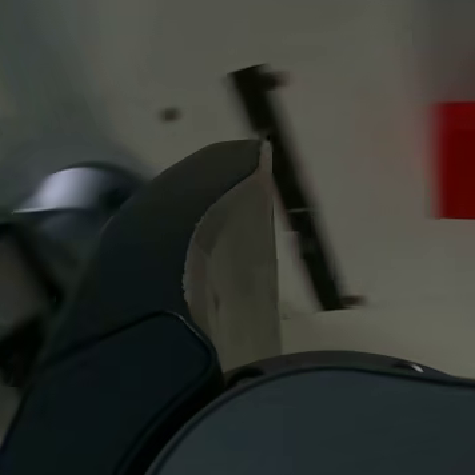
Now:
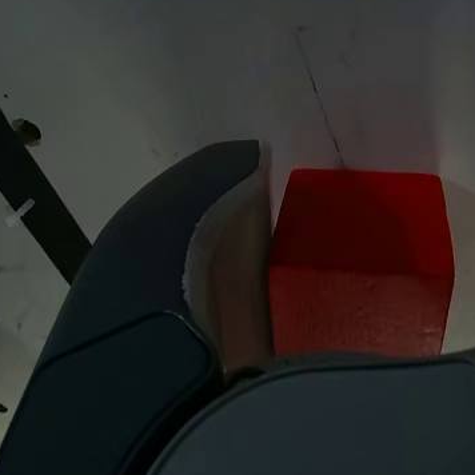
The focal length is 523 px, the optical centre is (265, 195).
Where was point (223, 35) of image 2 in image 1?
[417, 15]
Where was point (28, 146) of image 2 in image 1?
[277, 88]
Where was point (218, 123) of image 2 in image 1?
[405, 70]
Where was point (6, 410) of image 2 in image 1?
hidden
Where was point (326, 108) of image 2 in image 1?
[474, 60]
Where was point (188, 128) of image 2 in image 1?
[385, 74]
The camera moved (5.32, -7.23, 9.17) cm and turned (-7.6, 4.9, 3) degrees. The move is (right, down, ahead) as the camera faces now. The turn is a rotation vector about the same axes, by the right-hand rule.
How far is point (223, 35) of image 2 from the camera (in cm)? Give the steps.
In image 1: (417, 15)
Lens distortion: small
Corrected for the turn = (417, 15) rotated by (7.6, -4.9, -3) degrees = (365, -69)
Disparity in x = 365 - 223 = 142 px
Pixels from centre = 365 - 265 = 100 px
Depth = (focal length × move right - pixels from centre × move ahead) / disparity = (523 × 5.32 - 100 × 9.17) / 142 = (2782.36 - 917) / 142 = 1865.36 / 142 = 13.1 cm
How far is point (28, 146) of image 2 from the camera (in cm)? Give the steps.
In image 1: (277, 88)
Lens distortion: small
Corrected for the turn = (277, 88) rotated by (7.6, -4.9, -3) degrees = (224, 14)
Disparity in x = 224 - 28 = 196 px
Pixels from centre = 224 - 265 = -41 px
Depth = (focal length × move right - pixels from centre × move ahead) / disparity = (523 × 5.32 - (-41) × 9.17) / 196 = (2782.36 - (-375.97)) / 196 = 3158.33 / 196 = 16.1 cm
